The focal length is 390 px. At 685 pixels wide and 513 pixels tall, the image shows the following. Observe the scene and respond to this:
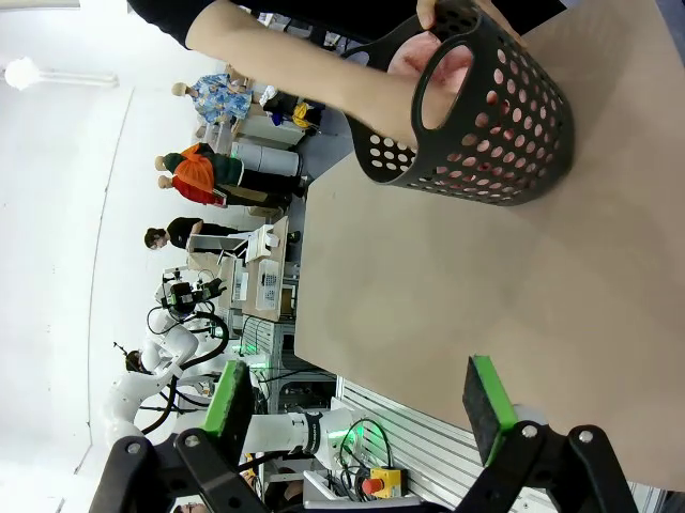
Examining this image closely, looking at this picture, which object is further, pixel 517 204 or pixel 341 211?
pixel 341 211

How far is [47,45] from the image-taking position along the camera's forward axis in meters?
3.064

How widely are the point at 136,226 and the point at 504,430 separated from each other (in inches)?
183.55

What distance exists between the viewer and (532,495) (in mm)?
515

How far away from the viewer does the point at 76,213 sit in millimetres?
3694

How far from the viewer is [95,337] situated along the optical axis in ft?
12.442

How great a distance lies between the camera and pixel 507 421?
0.102 m

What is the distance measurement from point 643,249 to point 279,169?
13.439 ft

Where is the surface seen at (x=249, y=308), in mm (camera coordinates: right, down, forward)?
(-622, 307, 2502)

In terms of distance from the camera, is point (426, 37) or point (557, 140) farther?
point (426, 37)

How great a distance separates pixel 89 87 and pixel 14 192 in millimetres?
1590

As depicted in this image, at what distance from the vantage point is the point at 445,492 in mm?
711

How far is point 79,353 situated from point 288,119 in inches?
139.76

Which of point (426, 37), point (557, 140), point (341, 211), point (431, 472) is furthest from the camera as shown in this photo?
point (341, 211)

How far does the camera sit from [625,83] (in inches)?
13.01

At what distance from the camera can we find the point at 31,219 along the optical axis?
3.416 meters

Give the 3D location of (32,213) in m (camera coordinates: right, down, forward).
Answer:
(-3.613, -0.568, 3.421)

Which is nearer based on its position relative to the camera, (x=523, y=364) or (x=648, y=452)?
(x=648, y=452)

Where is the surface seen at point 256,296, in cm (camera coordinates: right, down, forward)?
(-55.6, 22.0, 241.3)

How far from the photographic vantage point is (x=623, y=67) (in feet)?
1.085

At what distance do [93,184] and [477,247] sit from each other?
457.5 centimetres

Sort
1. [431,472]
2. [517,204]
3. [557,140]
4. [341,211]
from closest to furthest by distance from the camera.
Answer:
1. [557,140]
2. [517,204]
3. [431,472]
4. [341,211]

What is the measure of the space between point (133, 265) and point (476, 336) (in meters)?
4.371
